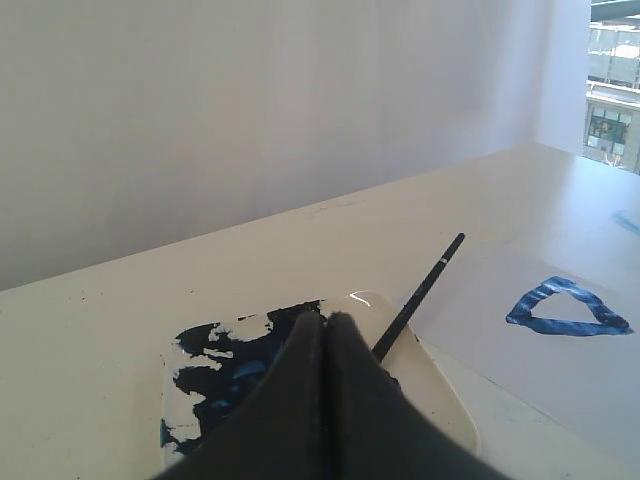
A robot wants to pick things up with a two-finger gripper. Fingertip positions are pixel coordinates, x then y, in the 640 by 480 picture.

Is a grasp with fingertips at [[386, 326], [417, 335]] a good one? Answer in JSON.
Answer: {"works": false, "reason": "off_balance"}

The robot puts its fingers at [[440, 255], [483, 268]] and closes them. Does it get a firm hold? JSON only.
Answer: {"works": false, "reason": "off_balance"}

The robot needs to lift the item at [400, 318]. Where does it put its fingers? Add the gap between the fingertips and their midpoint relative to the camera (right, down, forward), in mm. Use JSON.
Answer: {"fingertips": [[407, 283], [455, 299]], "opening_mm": 57, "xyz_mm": [124, 82, 547]}

